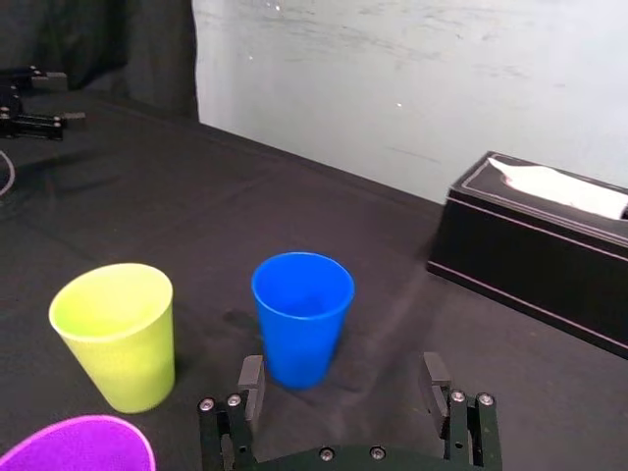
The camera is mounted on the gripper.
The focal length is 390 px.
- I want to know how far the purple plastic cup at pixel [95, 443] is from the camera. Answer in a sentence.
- The estimated depth of the purple plastic cup at pixel [95, 443] from the camera is 168 mm.
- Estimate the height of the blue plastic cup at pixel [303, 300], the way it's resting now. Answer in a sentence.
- The blue plastic cup at pixel [303, 300] rises 84 mm from the table.
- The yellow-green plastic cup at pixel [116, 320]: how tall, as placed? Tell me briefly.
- The yellow-green plastic cup at pixel [116, 320] stands 83 mm high.
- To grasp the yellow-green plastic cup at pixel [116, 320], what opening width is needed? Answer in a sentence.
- Measured across, the yellow-green plastic cup at pixel [116, 320] comes to 59 mm.
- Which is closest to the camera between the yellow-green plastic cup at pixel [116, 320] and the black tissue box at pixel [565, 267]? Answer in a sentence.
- Comparing how far the yellow-green plastic cup at pixel [116, 320] and the black tissue box at pixel [565, 267] are from the camera, the nearer is the yellow-green plastic cup.
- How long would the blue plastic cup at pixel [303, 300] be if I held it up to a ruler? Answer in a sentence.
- The estimated length of the blue plastic cup at pixel [303, 300] is 94 mm.
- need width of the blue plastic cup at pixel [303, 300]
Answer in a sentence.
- The estimated width of the blue plastic cup at pixel [303, 300] is 54 mm.
